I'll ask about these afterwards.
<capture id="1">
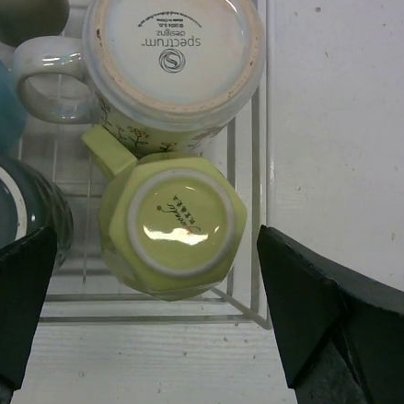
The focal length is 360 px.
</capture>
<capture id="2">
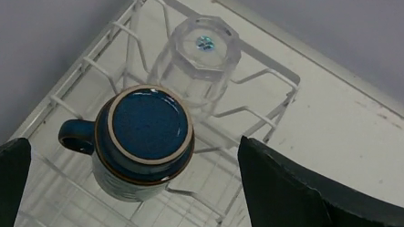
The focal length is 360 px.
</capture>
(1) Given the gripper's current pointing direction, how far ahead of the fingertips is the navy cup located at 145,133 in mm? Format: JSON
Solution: {"value_mm": 43}
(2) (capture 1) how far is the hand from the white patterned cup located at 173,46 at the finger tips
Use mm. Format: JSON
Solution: {"value_mm": 93}
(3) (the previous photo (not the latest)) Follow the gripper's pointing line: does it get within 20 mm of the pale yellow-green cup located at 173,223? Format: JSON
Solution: {"value": true}
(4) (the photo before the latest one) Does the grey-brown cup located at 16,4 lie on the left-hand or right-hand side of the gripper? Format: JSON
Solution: {"value": "left"}
